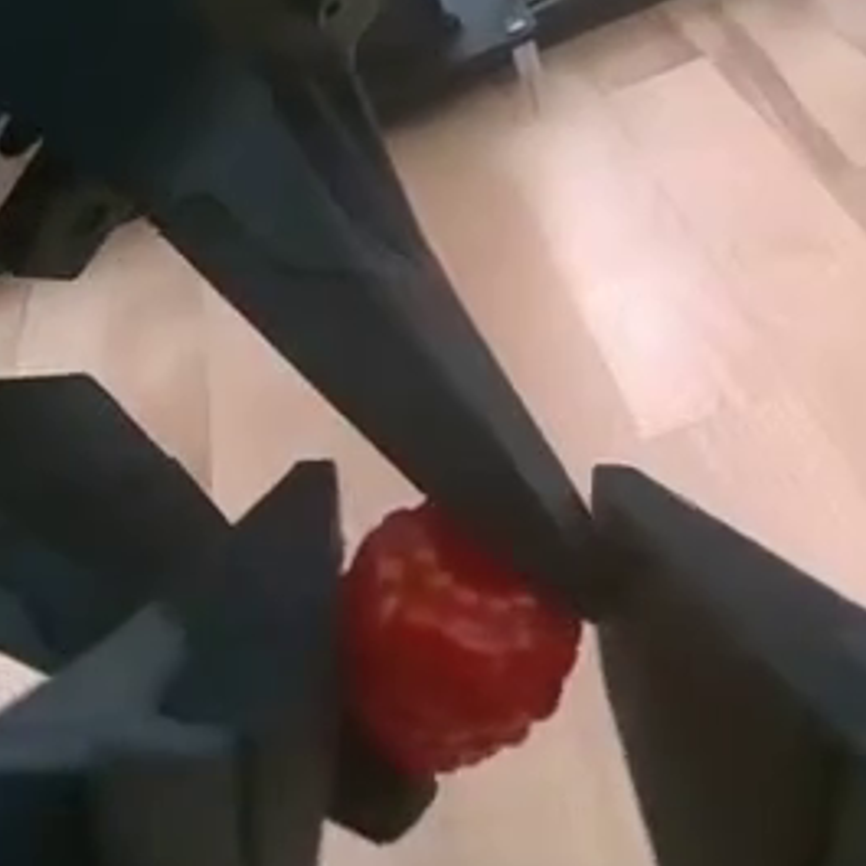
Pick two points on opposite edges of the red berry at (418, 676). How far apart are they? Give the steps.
Physical size ≈ 2.0 cm
Edge pixels: (373, 736), (504, 565)
Size in pixels = √((504 − 373)² + (736 − 565)²) = 215 px
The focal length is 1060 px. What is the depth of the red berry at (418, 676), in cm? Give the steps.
Distance = focal length × physical size / size in pixels = 1060 × 2.0 / 215 = 9.9 cm
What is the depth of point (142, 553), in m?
0.112
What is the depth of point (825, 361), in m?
0.320
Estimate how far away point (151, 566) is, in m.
0.111
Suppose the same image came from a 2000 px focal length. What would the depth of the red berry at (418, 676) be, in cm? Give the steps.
Distance = focal length × physical size / size in pixels = 2000 × 2.0 / 215 = 18.6 cm
